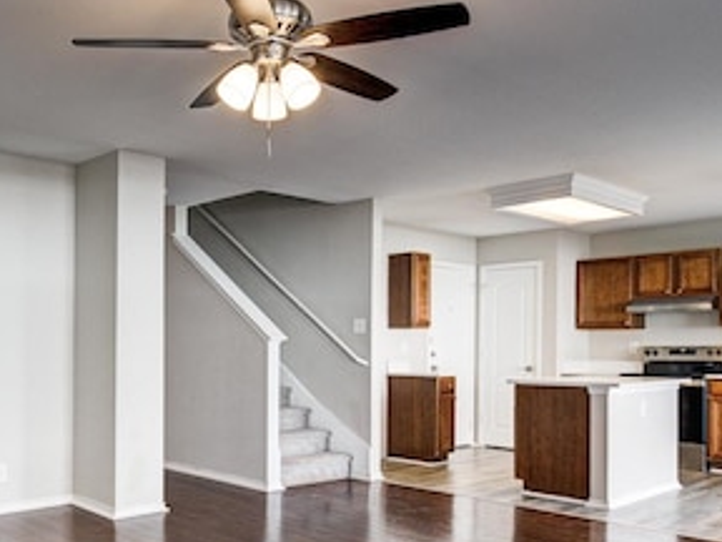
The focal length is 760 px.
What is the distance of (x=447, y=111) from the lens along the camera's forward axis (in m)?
4.42

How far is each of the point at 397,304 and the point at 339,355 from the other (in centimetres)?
101

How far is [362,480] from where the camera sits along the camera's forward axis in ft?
21.3

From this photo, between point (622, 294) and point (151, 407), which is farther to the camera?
point (622, 294)

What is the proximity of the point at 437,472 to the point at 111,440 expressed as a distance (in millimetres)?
3347

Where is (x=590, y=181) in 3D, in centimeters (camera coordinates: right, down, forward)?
(165, -63, 626)

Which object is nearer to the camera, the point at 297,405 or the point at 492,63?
the point at 492,63

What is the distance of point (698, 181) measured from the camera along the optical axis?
6559 mm

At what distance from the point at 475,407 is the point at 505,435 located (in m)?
0.46

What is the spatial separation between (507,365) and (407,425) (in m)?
2.08

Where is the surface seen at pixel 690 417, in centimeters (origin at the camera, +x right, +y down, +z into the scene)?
(300, 142, 776)

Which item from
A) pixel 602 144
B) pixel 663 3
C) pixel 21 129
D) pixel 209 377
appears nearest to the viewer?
pixel 663 3

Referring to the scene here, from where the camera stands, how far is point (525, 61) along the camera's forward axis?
12.2ft

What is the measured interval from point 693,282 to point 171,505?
5688 mm

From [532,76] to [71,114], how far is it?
7.77 feet

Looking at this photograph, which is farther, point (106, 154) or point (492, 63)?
point (106, 154)

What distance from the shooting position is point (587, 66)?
12.6 ft

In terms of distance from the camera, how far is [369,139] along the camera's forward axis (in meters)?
4.92

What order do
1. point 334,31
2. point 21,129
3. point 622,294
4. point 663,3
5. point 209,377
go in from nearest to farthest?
point 334,31 < point 663,3 < point 21,129 < point 209,377 < point 622,294

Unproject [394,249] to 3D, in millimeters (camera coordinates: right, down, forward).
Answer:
(301, -202, 8392)

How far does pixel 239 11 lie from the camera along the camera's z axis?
7.81ft

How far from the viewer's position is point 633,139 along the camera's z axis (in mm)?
5182

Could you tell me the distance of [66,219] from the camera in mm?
5137
